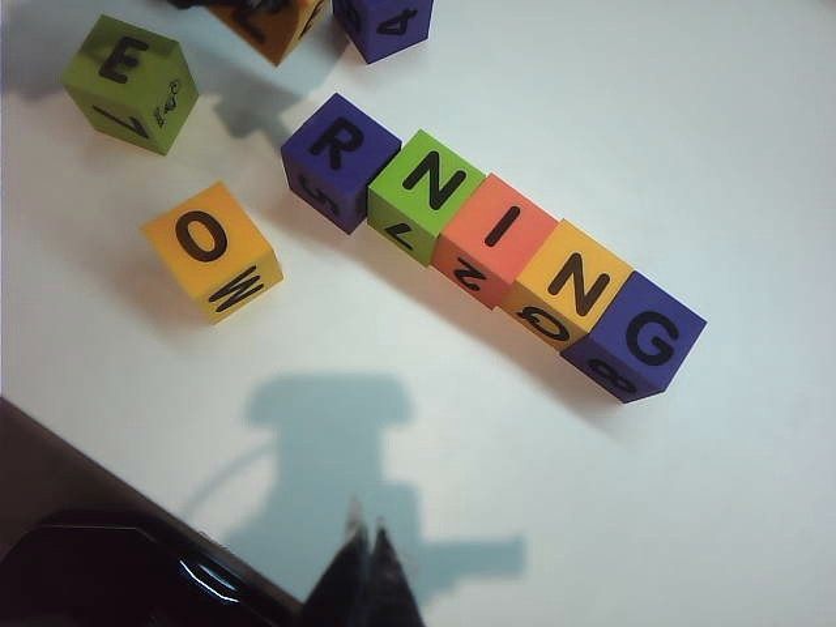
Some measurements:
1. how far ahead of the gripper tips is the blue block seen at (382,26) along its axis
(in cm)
Roughly 36.5 centimetres.
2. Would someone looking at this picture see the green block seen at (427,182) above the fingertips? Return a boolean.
True.
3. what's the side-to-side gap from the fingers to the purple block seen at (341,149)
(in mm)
44 millimetres left to line up with the purple block seen at (341,149).
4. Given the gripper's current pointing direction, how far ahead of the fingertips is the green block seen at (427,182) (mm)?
264 millimetres forward.
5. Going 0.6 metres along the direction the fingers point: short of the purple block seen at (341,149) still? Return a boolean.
False
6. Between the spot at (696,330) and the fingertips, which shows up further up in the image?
In the image, the spot at (696,330) appears further up.
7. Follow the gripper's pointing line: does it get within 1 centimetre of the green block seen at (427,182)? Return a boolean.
False
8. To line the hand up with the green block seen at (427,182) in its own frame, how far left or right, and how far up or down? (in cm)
The alignment correction needed for the green block seen at (427,182) in the gripper's frame is 0.5 centimetres right and 3.2 centimetres down.
